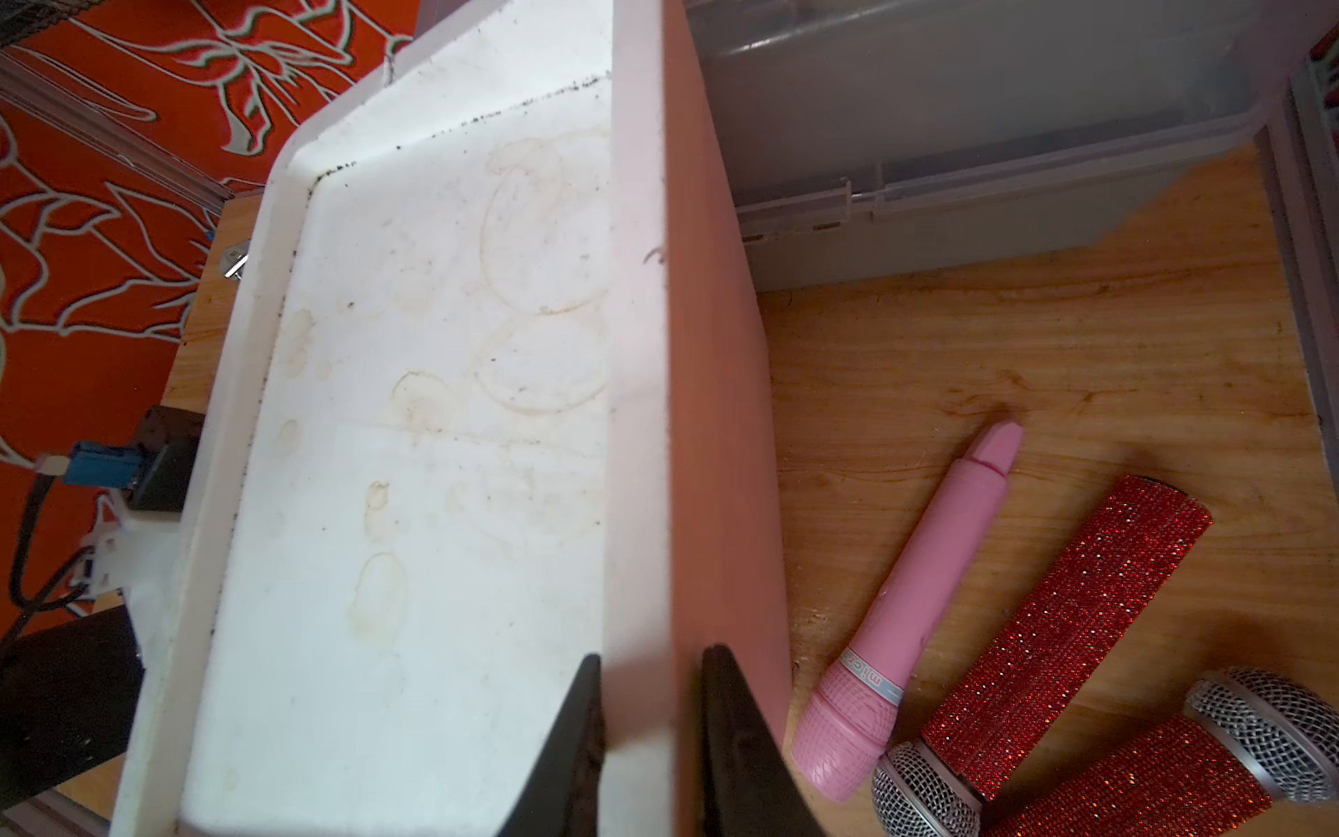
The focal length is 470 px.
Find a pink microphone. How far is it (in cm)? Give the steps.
Pixel: (921, 602)
Endpoints: (812, 786), (1021, 425)
Apparent size = sqrt((1021 - 812)**2 + (786 - 425)**2) = 417 px
True size ~ 23.5 cm
Distance from the camera = focal length * true size / apparent size = 470 * 23.5 / 417 = 26.5 cm
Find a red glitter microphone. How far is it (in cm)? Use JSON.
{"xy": [1072, 639], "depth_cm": 24.6}
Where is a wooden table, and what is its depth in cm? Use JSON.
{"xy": [1052, 348], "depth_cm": 31.0}
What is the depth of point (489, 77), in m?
0.16
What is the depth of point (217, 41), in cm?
47.6
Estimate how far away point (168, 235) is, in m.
0.67
